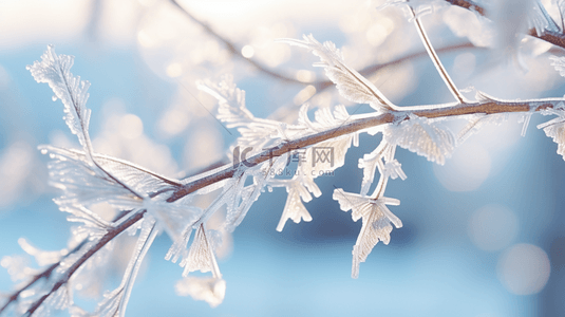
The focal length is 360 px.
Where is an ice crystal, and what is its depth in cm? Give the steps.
Location: (343, 74)
Edge pixels: (284, 39), (385, 110)
Size in the image = √((385 − 284)² + (110 − 39)²) = 123 px
Physical size ≈ 3.4 cm
Distance = focal length × physical size ÷ size in the image = 360 × 3.4 ÷ 123 = 10.0 cm
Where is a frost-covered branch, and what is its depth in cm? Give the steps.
Location: (373, 123)
Edge pixels: (167, 199), (560, 100)
Size in the image = √((560 − 167)² + (199 − 100)²) = 405 px
Physical size ≈ 10.8 cm
Distance = focal length × physical size ÷ size in the image = 360 × 10.8 ÷ 405 = 9.6 cm
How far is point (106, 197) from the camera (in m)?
0.08
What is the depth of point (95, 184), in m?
0.08
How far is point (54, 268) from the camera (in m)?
0.09
